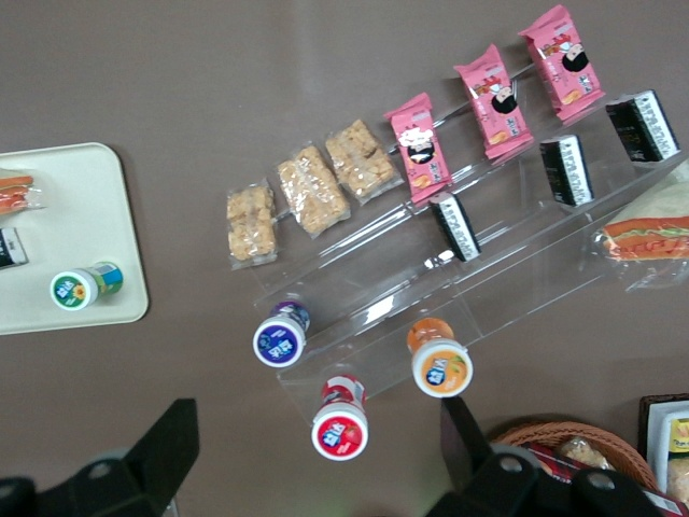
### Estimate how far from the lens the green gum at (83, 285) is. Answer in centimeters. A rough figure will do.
approximately 54cm

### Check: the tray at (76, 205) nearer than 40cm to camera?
nope

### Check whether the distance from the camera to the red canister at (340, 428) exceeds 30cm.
yep

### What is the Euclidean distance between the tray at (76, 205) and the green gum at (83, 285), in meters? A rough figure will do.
approximately 0.14m

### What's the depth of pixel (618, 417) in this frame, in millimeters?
approximately 634mm

